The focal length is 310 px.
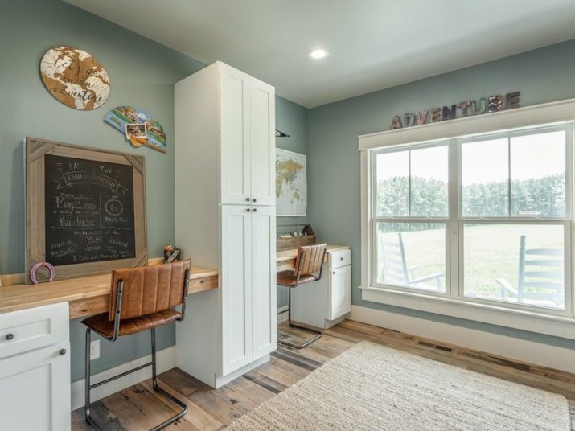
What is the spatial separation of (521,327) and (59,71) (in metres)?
3.97

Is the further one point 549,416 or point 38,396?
point 549,416

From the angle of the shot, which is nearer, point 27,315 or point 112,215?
point 27,315

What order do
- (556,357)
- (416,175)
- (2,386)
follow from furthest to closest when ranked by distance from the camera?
(416,175) → (556,357) → (2,386)

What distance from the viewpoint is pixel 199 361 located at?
2.35 meters

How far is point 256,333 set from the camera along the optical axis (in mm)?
2491

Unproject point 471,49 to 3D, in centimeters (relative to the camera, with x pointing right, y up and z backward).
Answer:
(153, 138, -260)

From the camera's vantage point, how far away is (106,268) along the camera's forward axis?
2107 millimetres

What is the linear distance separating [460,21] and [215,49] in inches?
72.9

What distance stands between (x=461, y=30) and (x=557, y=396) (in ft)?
8.76

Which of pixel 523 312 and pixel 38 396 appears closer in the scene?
pixel 38 396

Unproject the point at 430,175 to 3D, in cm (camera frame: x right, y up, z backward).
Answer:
(146, 41, -319)

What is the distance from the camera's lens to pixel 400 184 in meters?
3.40

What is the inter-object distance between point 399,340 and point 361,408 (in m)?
1.27

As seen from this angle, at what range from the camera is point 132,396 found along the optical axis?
212 centimetres

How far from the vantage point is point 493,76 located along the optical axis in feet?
9.11

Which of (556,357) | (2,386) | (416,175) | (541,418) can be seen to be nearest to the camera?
(2,386)

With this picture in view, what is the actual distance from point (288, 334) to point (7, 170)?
2651mm

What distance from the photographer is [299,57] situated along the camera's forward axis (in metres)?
2.71

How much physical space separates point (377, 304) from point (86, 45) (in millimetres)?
3472

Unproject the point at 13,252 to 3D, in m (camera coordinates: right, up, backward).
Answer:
(-1.58, -0.21, -1.78)

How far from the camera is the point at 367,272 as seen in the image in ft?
11.6

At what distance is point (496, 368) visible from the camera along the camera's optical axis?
2.53 m
